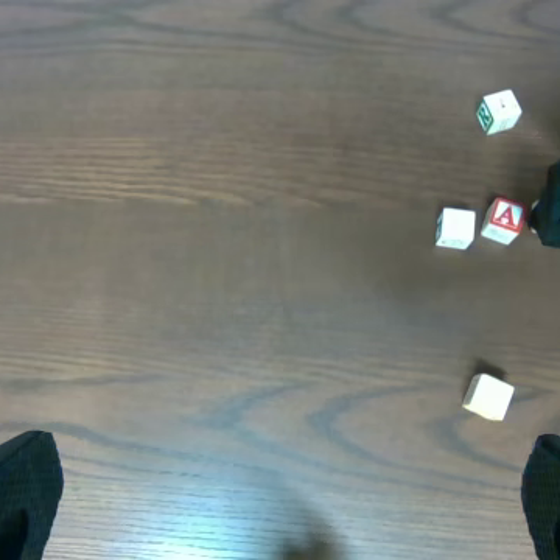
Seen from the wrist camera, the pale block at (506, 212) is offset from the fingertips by 21 centimeters to the right.
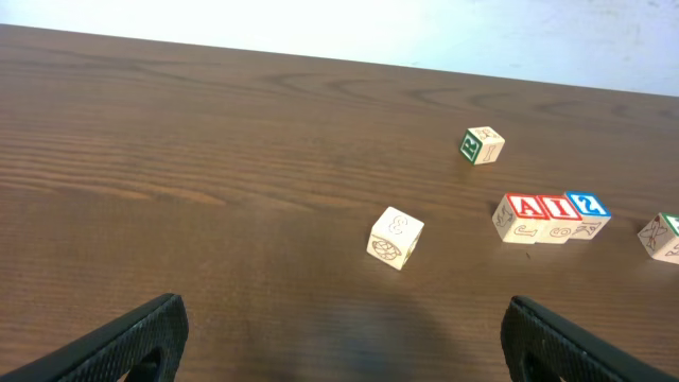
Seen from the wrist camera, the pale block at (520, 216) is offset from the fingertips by 15 centimeters to the right.
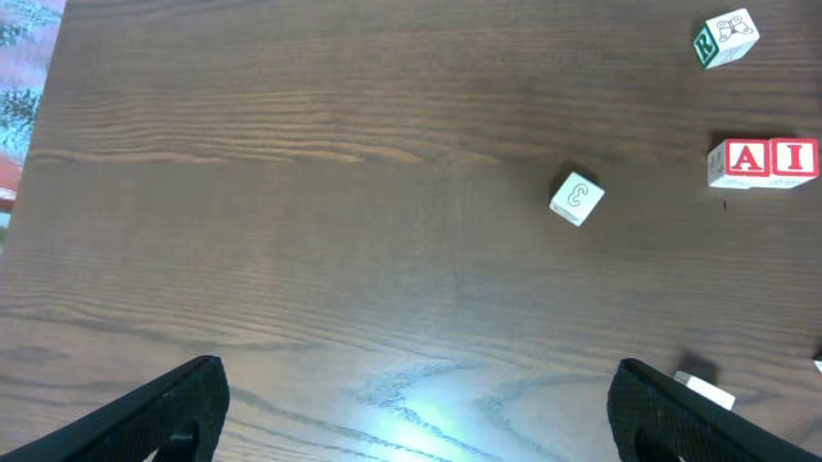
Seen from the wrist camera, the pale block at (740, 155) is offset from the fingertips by 25 centimeters to the right.
